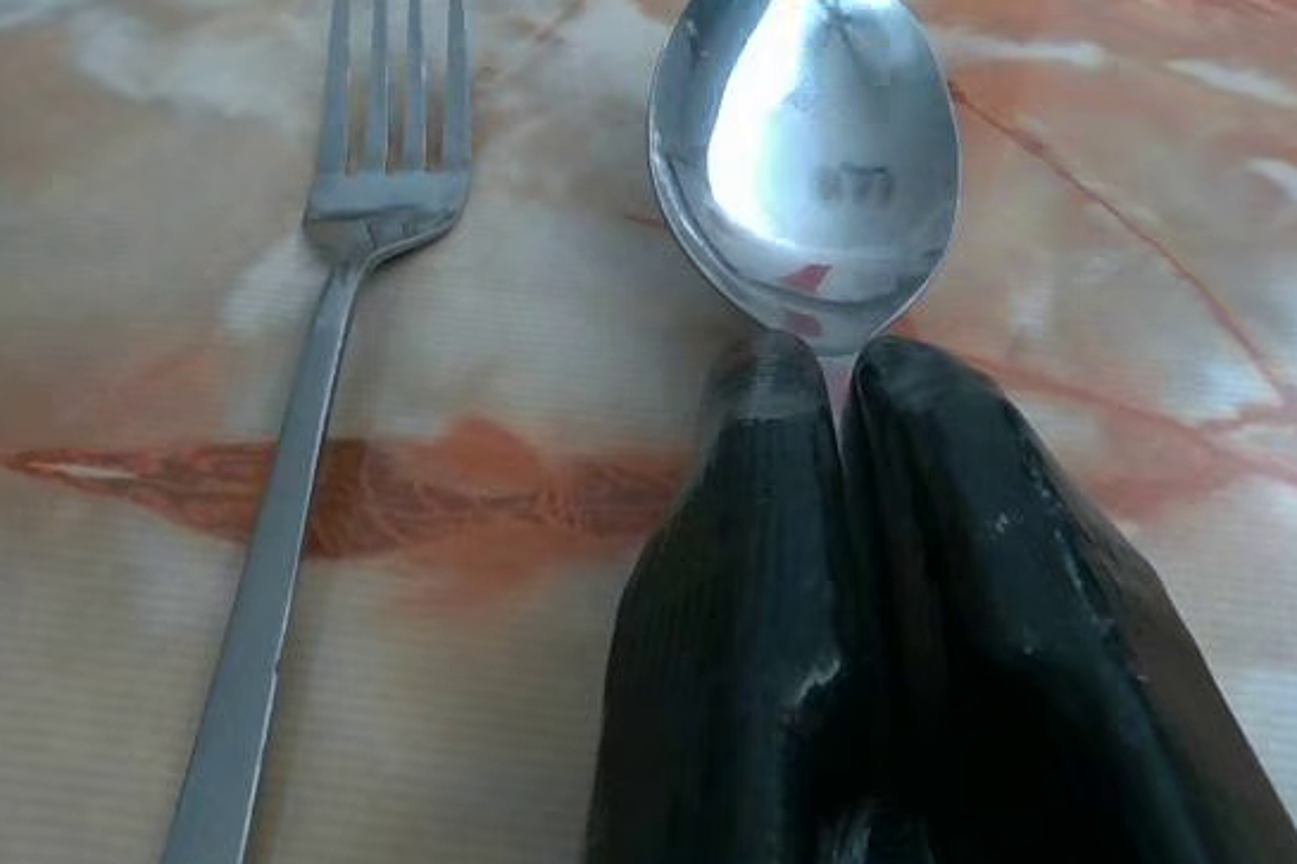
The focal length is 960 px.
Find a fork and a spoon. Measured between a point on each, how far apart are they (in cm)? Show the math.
Fork: at (386, 182), depth ≈ 14.3 cm
Spoon: at (807, 136), depth ≈ 12.9 cm
Difference in the image plane ≈ 6.2 cm
Depth difference = 14.3 - 12.9 = 1.4 cm
Total distance = sqrt(difference in the image plane^2 + depth difference^2) = sqrt(6.2^2 + 1.4^2) = 6.4 cm
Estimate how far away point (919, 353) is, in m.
0.101
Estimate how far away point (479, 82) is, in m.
0.161
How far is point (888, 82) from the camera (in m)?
0.132
